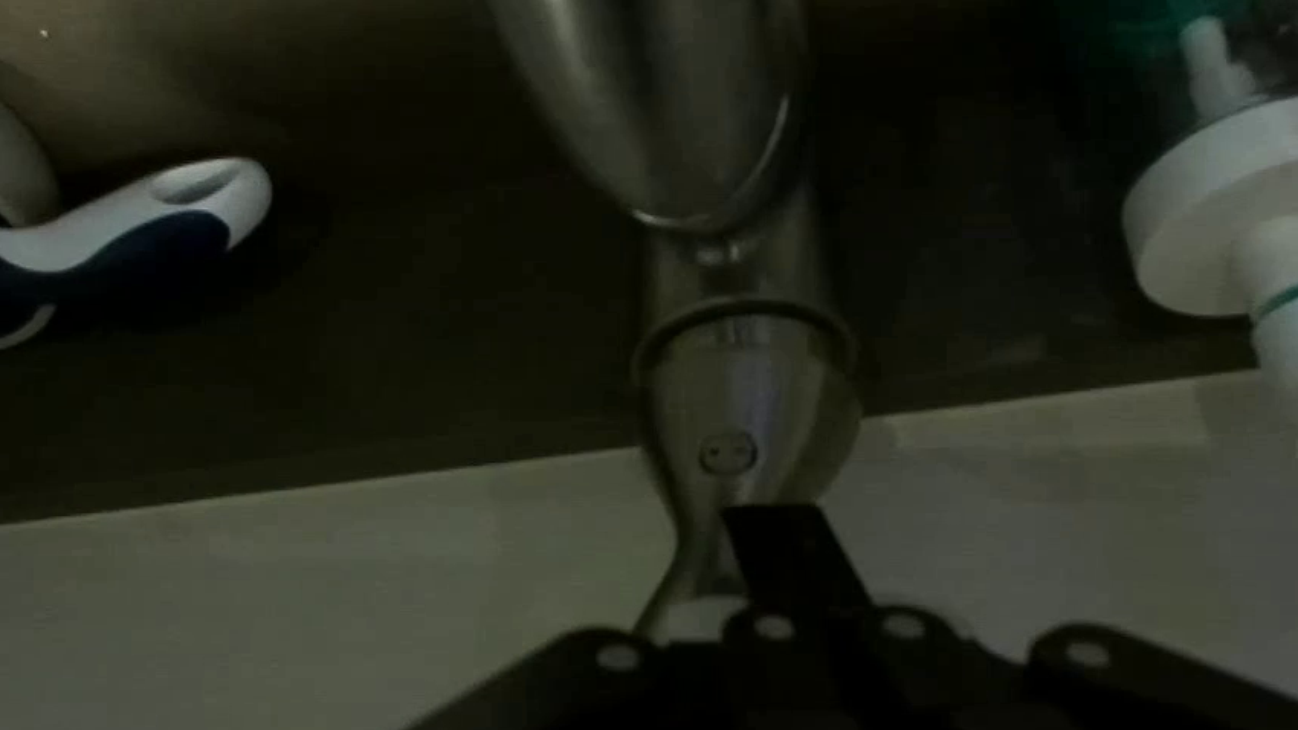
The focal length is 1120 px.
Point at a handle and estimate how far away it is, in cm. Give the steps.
Pixel: (167, 223)
Endpoints: (86, 204), (105, 292)
Size in pixels = √((105 − 86)² + (292 − 204)²) = 90 px
True size ≈ 2.8 cm
Depth = focal length × true size ÷ size in pixels = 1120 × 2.8 ÷ 90 = 34.8 cm
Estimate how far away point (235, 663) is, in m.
0.369
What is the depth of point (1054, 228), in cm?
34.4
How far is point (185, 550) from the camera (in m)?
0.394
